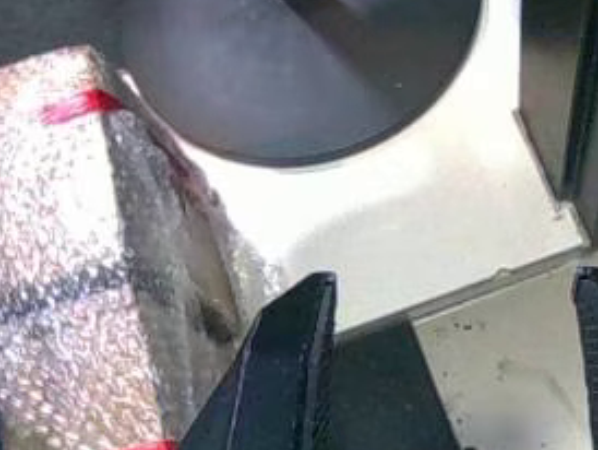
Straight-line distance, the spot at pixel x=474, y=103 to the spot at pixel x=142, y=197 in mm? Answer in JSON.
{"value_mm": 335}

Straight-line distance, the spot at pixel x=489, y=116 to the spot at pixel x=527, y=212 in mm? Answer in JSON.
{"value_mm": 89}

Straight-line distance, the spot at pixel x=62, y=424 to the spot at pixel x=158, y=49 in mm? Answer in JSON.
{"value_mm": 443}

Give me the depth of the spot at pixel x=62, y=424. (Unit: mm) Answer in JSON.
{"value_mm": 475}

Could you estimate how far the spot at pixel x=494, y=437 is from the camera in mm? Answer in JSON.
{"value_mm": 731}

